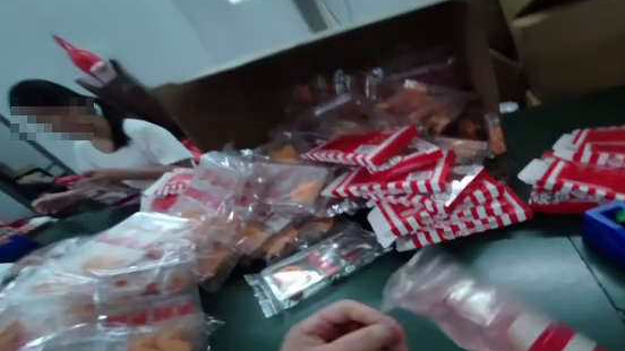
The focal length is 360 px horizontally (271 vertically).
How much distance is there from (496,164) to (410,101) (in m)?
0.332

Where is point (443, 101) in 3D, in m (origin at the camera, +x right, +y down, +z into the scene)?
(0.303, -0.226, 0.816)

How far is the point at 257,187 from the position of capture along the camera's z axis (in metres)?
0.784

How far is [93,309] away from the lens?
0.606 m

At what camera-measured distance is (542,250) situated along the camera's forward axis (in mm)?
443

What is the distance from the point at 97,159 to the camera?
63.94 inches

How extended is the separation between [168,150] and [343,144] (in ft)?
3.298

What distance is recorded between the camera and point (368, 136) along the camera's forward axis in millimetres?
695

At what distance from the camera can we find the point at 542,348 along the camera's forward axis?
0.131 meters

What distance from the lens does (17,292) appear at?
0.679 metres

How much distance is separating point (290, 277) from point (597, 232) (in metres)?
0.493

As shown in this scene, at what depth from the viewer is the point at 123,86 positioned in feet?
7.313

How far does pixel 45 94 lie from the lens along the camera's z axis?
139.8 centimetres

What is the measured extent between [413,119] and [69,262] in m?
0.738

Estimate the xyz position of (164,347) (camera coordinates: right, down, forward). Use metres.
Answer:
(-0.213, 0.338, 0.540)

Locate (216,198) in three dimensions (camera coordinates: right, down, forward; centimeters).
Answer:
(-18.0, 6.4, 76.3)
